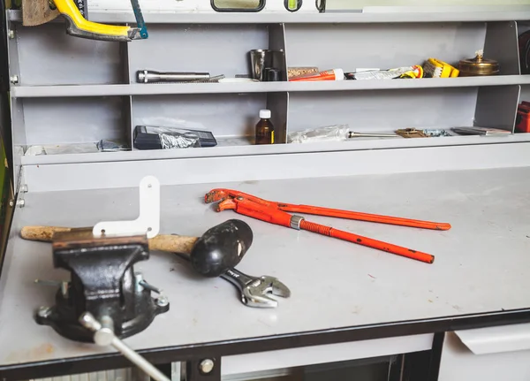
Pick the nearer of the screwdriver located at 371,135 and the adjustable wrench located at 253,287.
the adjustable wrench

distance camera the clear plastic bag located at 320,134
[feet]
about 6.5 feet

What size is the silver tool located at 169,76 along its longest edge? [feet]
about 0.5 feet

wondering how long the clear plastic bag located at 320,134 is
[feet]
about 0.5 feet

